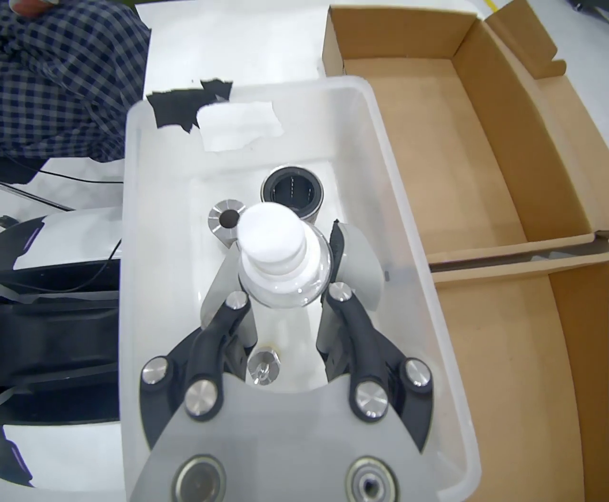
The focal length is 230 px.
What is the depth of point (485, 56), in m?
0.269
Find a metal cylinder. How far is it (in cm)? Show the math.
Position in the image: (225, 215)
Opposite edges: (218, 239), (231, 199)
Apparent size = √((231 − 218)² + (239 − 199)²) = 42 px
True size ≈ 3.8 cm
Distance = focal length × true size ÷ apparent size = 230 × 3.8 ÷ 42 = 20.8 cm
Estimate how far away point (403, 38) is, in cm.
29.3
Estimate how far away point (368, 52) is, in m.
0.308
